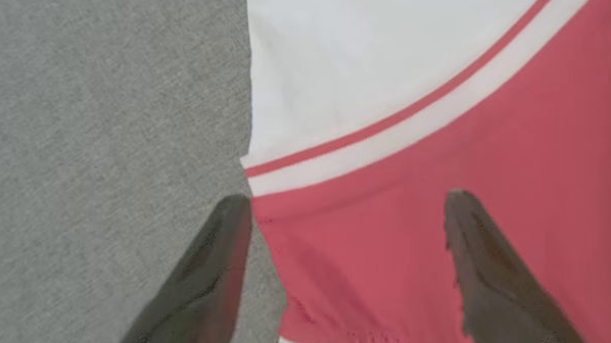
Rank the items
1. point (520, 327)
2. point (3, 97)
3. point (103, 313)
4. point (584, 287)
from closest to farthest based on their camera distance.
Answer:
point (520, 327) → point (584, 287) → point (103, 313) → point (3, 97)

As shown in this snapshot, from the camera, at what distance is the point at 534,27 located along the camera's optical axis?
174 millimetres

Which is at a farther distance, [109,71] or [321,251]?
[109,71]

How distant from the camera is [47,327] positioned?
192 millimetres

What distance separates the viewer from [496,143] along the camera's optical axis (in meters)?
0.175

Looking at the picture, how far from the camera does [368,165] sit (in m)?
0.180

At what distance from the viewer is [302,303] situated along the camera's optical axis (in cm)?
17.3

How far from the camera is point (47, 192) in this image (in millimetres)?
201

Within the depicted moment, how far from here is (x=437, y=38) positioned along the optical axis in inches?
7.15

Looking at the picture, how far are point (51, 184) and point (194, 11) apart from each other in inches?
3.47

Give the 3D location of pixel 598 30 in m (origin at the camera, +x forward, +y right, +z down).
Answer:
(0.171, 0.106, -0.052)

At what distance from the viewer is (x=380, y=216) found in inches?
6.98

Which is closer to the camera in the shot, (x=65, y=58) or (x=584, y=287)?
(x=584, y=287)

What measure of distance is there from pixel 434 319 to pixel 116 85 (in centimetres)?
15.1

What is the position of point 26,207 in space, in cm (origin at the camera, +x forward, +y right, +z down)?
(20.2, -10.8, 1.4)

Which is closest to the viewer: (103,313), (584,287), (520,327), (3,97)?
(520,327)

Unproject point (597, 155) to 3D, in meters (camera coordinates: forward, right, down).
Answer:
(0.170, 0.104, -0.006)

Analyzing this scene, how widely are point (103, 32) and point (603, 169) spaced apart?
0.661 feet

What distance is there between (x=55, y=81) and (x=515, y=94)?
0.181 meters

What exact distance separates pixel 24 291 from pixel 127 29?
0.360ft

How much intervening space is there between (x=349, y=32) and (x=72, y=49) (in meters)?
0.115

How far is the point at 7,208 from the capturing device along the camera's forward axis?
8.01 inches
